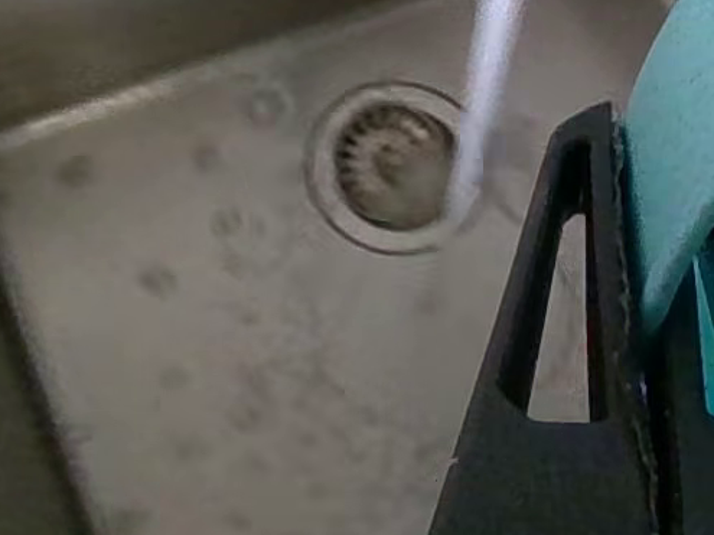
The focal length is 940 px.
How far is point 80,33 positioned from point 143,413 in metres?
0.214

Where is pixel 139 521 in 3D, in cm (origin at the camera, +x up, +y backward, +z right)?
(-13.6, -55.3, -11.4)

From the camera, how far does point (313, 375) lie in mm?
577

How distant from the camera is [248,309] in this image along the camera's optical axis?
58.6cm

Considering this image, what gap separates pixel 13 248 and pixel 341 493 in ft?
0.778

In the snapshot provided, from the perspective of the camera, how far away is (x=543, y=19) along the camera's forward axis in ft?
2.089

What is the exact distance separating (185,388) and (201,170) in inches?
5.24

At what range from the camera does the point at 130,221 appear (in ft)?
1.957

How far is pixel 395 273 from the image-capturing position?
59.4 centimetres

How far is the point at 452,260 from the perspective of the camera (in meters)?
0.596

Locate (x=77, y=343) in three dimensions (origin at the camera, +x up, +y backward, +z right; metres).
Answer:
(-0.042, -0.577, -0.155)

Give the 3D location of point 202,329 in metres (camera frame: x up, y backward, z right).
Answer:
(-0.035, -0.582, -0.087)

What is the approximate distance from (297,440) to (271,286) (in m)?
0.093

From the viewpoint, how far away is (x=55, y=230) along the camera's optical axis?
23.35 inches

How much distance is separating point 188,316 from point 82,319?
5.8 centimetres

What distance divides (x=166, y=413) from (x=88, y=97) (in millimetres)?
197

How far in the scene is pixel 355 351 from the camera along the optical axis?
0.582 meters

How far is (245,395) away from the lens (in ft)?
1.881
